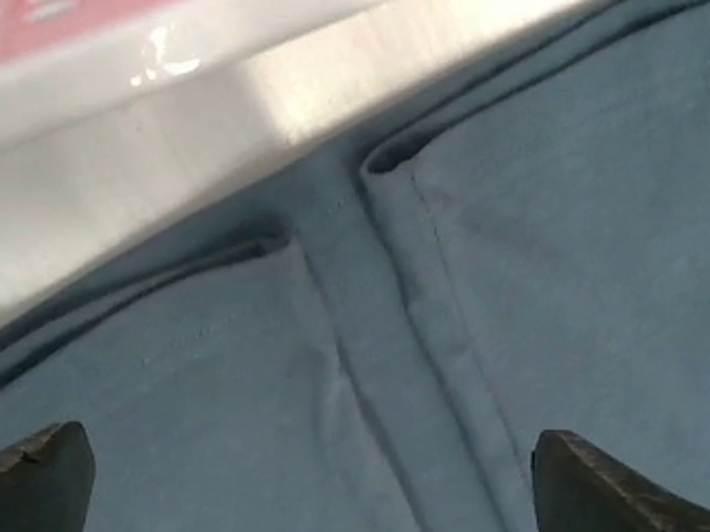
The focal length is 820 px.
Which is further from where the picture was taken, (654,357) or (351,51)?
(654,357)

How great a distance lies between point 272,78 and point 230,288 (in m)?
0.054

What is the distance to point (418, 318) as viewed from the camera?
23.5cm

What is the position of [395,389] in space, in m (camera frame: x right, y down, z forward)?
(0.012, 0.036, 0.240)

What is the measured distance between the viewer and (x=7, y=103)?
0.102m

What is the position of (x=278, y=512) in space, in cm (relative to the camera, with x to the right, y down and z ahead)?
(-2.3, 7.4, 23.8)

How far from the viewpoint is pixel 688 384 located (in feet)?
0.915

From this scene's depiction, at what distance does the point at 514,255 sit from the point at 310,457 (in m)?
0.084

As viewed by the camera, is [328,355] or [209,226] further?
[328,355]

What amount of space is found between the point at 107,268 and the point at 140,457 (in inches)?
2.13

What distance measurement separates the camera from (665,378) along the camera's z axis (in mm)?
274

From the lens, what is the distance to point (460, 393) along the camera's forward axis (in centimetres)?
24.7

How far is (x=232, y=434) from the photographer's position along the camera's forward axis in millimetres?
226

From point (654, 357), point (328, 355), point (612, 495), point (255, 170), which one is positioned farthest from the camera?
point (654, 357)

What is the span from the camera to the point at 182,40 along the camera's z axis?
10.8 centimetres

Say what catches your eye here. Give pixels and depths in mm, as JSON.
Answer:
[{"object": "white plastic laundry basket", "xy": [1, 78], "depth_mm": 101}]

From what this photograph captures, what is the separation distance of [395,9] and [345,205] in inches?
1.96

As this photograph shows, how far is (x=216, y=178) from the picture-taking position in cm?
20.5
